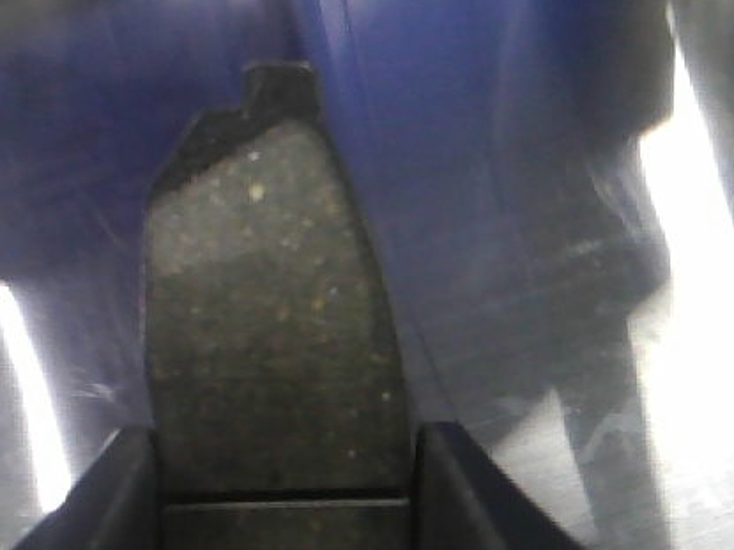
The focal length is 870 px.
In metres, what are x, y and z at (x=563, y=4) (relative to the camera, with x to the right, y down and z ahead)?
(0.098, -0.137, 0.453)

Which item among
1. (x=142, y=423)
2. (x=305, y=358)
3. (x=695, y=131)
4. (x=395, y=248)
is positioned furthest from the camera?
(x=695, y=131)

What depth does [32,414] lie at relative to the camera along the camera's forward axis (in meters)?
0.348

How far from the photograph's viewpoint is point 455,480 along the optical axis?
10.4 cm

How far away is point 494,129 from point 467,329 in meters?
0.103

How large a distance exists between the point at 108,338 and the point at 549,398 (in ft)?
0.599

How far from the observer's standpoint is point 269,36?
440 millimetres

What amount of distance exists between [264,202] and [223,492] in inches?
1.49

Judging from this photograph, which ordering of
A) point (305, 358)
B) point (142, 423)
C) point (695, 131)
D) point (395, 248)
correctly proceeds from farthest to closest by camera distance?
point (695, 131), point (395, 248), point (142, 423), point (305, 358)

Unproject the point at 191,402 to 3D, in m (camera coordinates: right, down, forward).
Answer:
(-0.022, 0.016, 0.111)

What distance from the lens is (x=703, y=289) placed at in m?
0.383

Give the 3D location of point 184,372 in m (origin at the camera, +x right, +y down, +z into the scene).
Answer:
(-0.023, 0.012, 0.110)

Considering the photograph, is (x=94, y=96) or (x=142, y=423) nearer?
(x=142, y=423)

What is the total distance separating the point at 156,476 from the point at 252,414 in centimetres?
1.4

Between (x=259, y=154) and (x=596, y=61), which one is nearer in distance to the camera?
(x=259, y=154)

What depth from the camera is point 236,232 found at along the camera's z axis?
0.110m

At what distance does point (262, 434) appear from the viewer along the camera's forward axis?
0.367 feet

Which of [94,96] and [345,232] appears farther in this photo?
[94,96]

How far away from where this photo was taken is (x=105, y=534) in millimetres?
86

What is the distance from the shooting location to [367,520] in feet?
0.375

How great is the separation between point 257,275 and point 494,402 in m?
0.261

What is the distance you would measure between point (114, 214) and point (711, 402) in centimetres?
26.3

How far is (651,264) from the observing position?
0.387m
